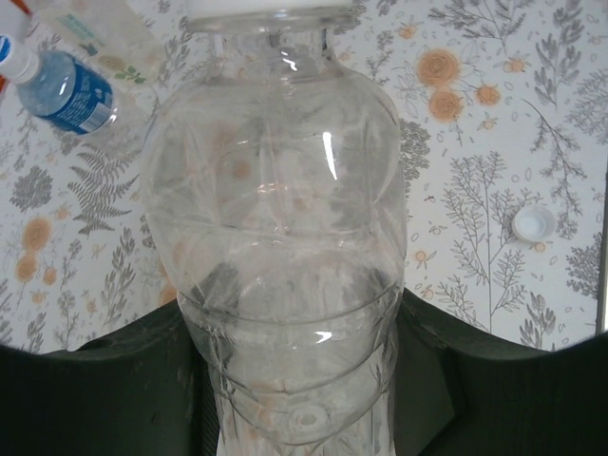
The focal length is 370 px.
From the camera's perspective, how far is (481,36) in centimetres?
35.8

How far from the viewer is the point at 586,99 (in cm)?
32.4

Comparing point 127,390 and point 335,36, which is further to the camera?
point 335,36

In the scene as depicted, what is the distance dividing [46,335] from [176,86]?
0.318m

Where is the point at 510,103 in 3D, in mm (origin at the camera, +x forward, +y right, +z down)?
(339, 193, -116)

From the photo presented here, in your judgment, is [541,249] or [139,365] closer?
[139,365]

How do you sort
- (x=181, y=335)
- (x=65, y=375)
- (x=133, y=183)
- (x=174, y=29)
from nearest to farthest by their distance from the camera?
(x=65, y=375), (x=181, y=335), (x=133, y=183), (x=174, y=29)

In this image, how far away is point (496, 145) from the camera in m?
0.335

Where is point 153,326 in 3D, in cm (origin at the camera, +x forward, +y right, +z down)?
(8.8, -3.5, 2.3)

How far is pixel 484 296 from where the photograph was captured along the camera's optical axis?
1.026ft

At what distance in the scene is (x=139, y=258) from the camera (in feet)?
1.312

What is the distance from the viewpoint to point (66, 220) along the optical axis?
434 mm

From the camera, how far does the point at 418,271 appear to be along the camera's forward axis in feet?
1.081

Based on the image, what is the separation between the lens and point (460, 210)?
33.1cm

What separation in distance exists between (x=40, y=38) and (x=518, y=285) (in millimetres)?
654

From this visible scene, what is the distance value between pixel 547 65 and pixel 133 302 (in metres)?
0.467
